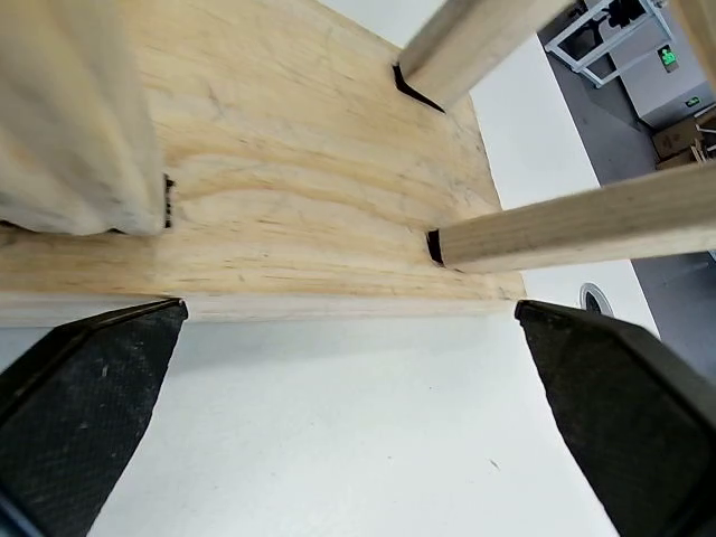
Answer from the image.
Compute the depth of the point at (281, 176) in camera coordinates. 0.120 m from the camera.
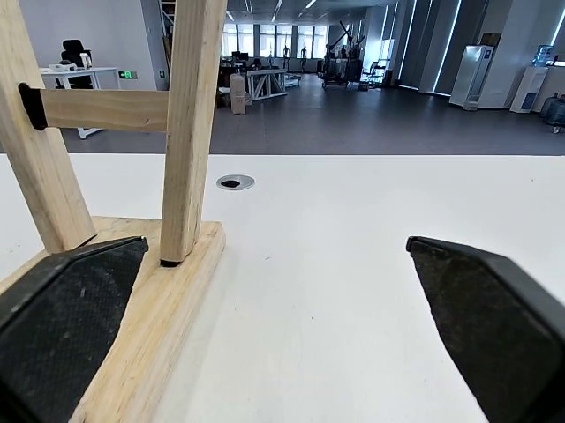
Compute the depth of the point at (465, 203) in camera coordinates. 0.361 m from the camera.
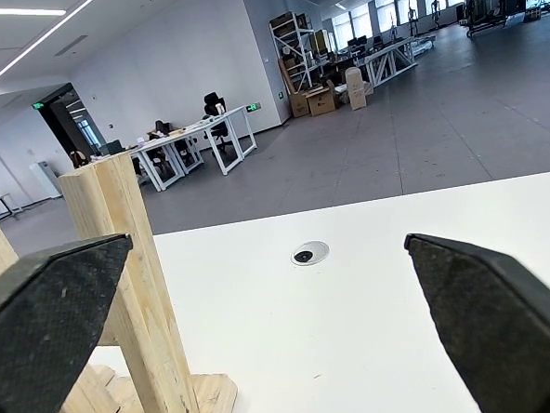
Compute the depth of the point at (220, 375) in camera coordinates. 0.245 m from the camera.
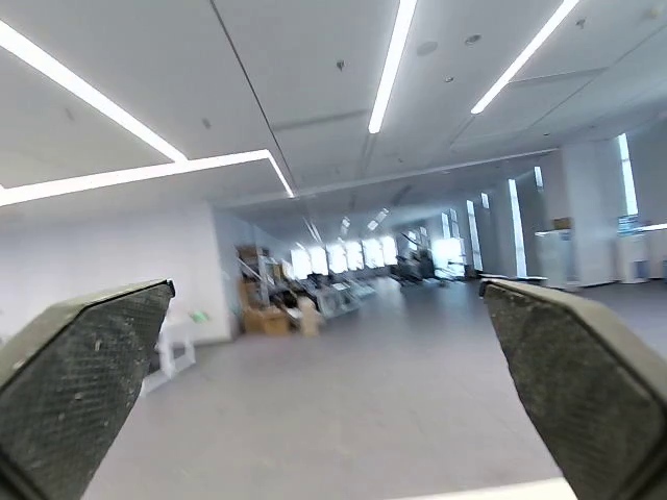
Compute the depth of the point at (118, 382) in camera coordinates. 0.075 m from the camera.
